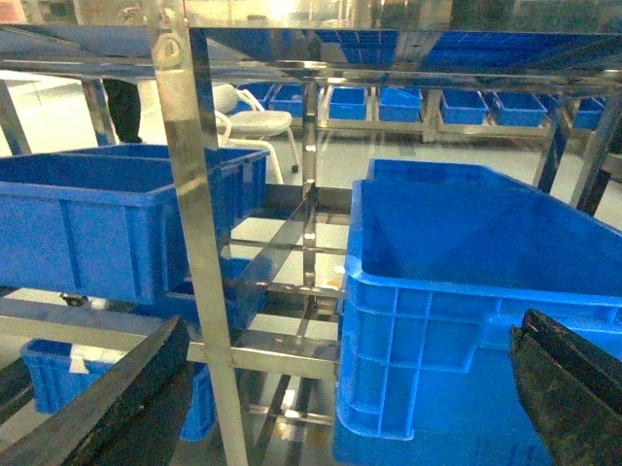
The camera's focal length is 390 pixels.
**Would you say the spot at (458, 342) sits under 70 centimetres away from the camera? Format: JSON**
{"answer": true}

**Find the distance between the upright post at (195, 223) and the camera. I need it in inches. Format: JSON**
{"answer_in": 16.2}

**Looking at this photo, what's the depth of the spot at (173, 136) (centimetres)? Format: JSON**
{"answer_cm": 36.3}

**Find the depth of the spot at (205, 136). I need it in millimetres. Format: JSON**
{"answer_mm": 374}

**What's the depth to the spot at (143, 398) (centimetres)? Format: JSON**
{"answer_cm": 7.7}

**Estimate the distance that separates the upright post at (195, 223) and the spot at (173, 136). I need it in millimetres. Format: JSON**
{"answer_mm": 93}

